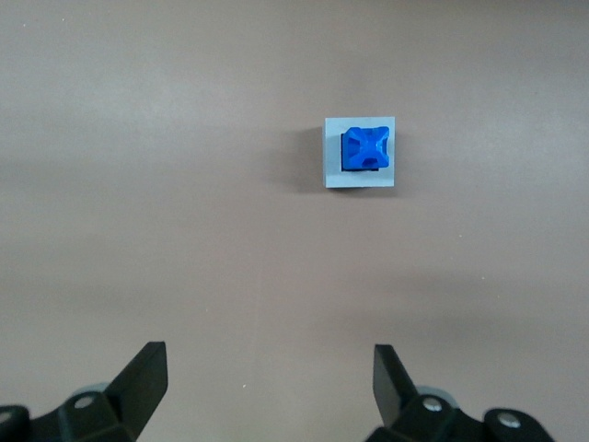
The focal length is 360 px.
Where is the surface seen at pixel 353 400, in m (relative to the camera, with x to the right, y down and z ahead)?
(0.093, 0.302, 0.597)

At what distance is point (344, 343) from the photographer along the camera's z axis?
584 millimetres

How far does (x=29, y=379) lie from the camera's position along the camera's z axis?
23.27 inches

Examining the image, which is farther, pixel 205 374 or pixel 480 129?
pixel 205 374

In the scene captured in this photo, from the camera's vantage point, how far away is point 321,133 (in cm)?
53.9

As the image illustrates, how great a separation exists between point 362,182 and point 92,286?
18.05 inches

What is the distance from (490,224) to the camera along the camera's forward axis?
0.558 meters

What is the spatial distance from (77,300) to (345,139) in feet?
1.632

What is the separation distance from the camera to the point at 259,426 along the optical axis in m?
0.604

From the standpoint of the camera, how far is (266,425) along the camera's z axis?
0.603 metres

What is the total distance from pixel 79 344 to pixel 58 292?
3.72 inches

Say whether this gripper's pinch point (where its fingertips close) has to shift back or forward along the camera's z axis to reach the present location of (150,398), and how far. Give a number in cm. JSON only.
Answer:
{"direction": "back", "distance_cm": 2.7}

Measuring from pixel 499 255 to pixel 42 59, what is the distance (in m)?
0.765

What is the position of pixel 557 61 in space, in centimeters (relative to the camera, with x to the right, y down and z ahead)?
(38.8, -24.1, 52.7)

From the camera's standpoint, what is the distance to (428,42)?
52.3 cm

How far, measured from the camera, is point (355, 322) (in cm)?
57.9

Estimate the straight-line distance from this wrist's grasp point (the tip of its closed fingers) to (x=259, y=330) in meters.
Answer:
0.448

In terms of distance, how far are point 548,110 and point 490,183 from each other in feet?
0.459

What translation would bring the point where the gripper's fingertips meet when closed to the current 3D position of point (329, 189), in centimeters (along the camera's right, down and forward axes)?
(5.7, -10.3, 39.6)

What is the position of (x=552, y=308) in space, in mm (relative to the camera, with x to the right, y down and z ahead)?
(417, 143, 576)

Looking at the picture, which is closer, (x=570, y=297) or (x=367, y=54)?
(x=367, y=54)

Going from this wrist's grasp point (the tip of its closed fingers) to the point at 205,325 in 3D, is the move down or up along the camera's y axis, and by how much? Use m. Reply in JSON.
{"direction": "down", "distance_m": 0.117}

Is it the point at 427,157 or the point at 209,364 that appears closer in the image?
the point at 427,157

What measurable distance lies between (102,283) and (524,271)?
26.84 inches

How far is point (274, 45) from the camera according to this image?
1.716 feet
